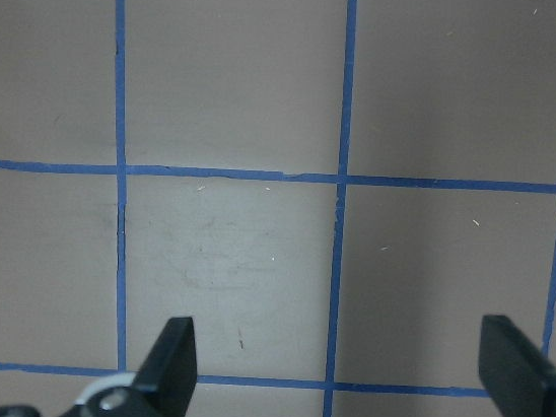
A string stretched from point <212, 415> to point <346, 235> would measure 263 mm.
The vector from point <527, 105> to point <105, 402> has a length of 505 mm.
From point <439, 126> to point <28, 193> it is 450 mm.
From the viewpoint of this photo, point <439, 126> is 491 mm away.
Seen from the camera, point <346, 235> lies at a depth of 515 mm.
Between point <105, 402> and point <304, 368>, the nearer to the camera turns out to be point <105, 402>.
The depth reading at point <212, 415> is 556 mm.
